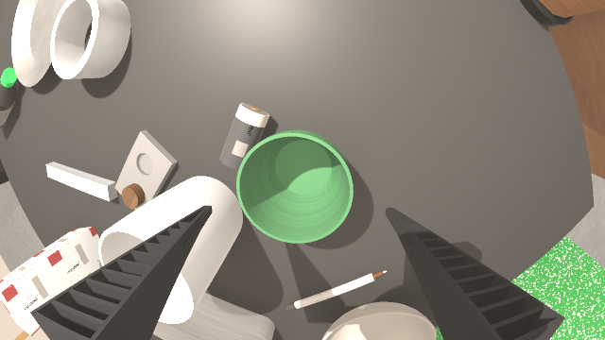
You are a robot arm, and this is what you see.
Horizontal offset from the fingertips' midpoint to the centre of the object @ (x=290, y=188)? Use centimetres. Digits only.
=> 0.7
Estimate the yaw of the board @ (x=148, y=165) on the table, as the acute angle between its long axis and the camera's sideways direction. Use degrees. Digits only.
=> 48
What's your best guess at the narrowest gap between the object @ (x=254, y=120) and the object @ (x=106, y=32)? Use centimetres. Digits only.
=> 15.4
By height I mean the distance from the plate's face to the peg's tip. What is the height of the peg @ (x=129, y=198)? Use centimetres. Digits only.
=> 1.3
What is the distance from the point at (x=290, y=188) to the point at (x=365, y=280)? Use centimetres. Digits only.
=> 12.3
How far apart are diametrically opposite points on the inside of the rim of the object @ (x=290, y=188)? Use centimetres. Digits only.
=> 7.3
